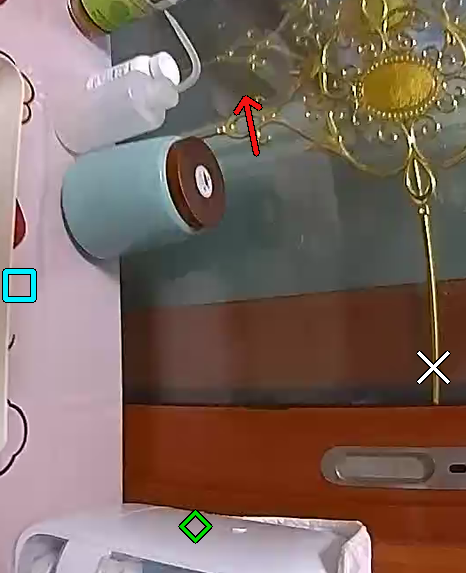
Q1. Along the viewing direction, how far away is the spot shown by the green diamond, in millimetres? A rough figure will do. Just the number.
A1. 408

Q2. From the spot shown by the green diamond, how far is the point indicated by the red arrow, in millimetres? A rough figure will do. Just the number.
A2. 438

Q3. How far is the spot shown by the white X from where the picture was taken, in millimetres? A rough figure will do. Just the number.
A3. 473

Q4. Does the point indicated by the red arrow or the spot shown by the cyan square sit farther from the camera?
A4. point indicated by the red arrow

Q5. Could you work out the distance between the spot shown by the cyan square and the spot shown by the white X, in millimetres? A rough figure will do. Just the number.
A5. 384

